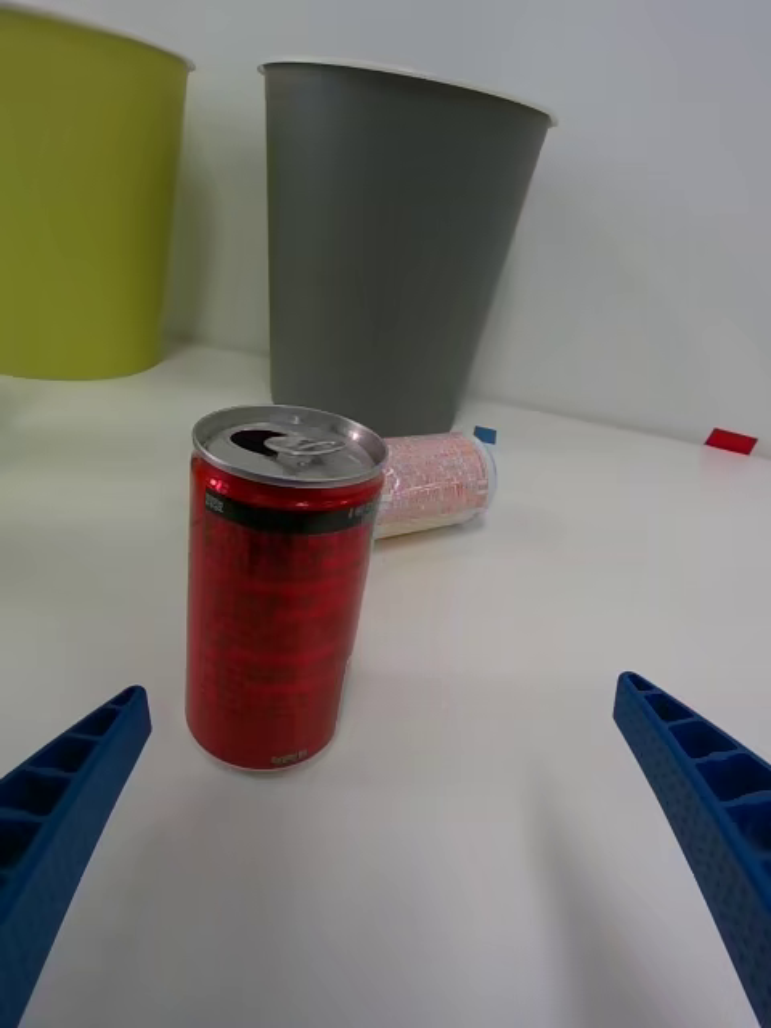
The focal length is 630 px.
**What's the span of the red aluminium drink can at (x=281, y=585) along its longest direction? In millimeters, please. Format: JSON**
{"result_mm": 113}

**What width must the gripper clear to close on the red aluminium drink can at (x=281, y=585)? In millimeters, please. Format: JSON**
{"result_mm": 48}

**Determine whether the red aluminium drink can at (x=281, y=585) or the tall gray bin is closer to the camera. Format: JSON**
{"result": "red aluminium drink can"}

